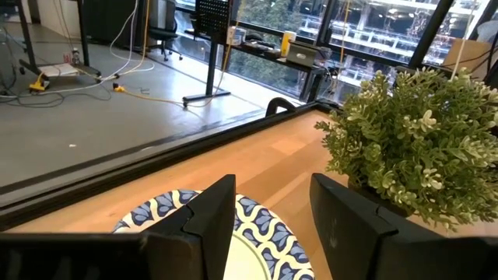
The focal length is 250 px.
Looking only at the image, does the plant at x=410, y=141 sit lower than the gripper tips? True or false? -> false
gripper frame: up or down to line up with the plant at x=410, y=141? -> down
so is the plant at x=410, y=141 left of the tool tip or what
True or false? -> false
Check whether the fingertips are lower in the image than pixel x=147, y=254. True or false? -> false
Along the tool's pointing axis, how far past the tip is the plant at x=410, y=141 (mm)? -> 127
